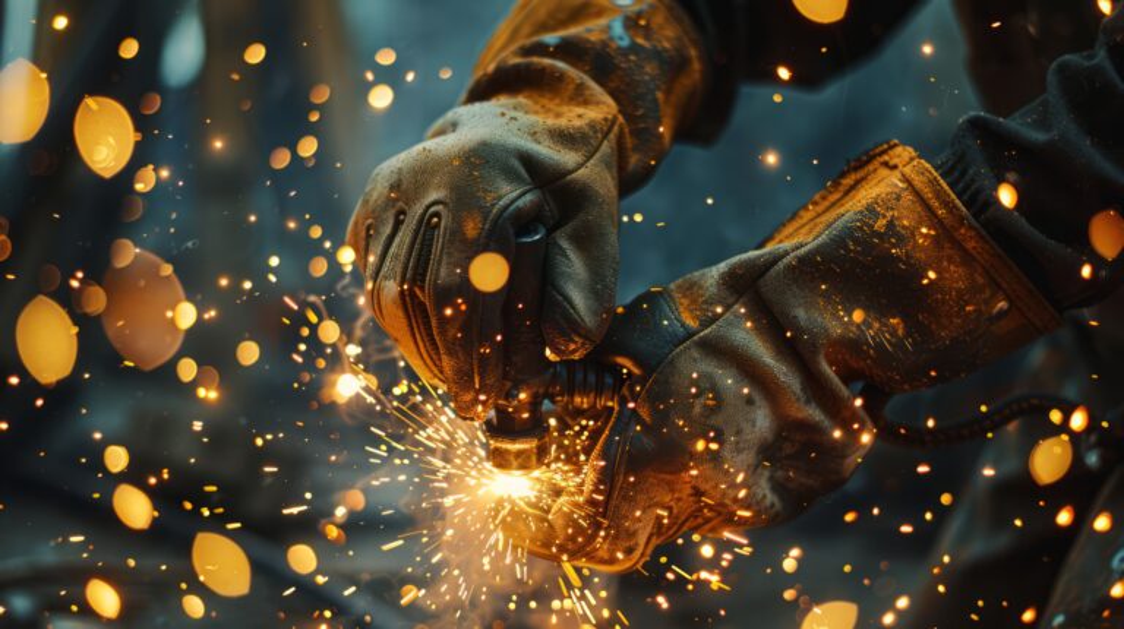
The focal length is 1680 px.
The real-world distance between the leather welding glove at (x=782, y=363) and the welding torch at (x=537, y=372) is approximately 0.126 meters.
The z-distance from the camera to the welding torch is 0.851 meters.
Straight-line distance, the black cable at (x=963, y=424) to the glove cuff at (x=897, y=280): 0.145 meters.
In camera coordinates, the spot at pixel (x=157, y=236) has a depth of 1.317 meters.
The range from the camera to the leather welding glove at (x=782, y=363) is 0.862 meters.
